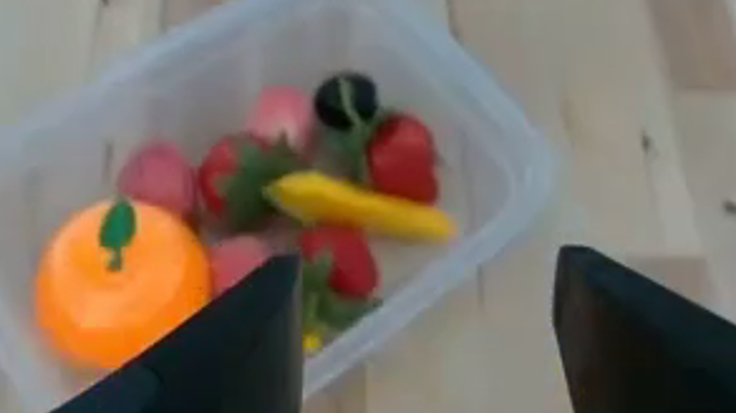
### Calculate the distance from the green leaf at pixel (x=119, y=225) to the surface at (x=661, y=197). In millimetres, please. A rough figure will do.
The green leaf at pixel (x=119, y=225) and the surface at (x=661, y=197) sit about 209 millimetres from each other.

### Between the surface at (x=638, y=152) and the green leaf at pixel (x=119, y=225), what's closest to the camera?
When the surface at (x=638, y=152) and the green leaf at pixel (x=119, y=225) are compared by distance to the camera, the closer is the green leaf at pixel (x=119, y=225).

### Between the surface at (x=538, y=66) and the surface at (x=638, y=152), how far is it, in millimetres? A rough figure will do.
The segment joining the surface at (x=638, y=152) and the surface at (x=538, y=66) has a length of 55 millimetres.

